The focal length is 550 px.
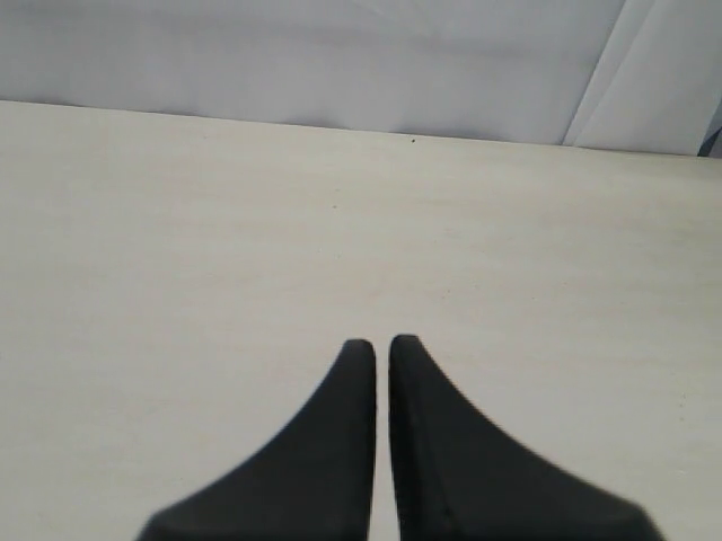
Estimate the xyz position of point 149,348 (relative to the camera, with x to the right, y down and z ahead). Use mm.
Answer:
(-138, 66, 366)

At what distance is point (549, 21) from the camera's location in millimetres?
615

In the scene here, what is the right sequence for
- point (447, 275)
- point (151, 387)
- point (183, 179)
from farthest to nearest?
point (183, 179), point (447, 275), point (151, 387)

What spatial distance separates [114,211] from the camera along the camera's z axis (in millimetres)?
488

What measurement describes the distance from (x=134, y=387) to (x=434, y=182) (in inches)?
14.53

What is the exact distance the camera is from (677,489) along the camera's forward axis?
12.93 inches

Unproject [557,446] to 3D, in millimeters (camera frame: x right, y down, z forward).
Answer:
(121, 121, 342)

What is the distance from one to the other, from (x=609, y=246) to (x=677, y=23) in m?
0.273

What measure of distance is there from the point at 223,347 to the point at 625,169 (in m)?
0.542

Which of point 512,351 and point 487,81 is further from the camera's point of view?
point 487,81

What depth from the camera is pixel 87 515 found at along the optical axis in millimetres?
275

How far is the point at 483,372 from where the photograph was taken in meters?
0.384

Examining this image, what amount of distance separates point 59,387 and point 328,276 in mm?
201

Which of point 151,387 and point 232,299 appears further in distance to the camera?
point 232,299

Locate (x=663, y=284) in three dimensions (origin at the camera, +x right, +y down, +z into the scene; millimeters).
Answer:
(269, 33, 497)

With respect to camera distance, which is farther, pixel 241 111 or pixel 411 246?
pixel 241 111

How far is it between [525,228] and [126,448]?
1.291ft

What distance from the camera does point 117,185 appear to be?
0.522 m

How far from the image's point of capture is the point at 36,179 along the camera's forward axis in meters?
0.512

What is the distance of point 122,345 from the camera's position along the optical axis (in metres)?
0.366

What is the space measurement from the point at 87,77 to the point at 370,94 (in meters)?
0.318

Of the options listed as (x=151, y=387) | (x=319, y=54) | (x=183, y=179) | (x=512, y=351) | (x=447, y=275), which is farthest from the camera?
(x=319, y=54)

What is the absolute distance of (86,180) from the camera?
1.715ft
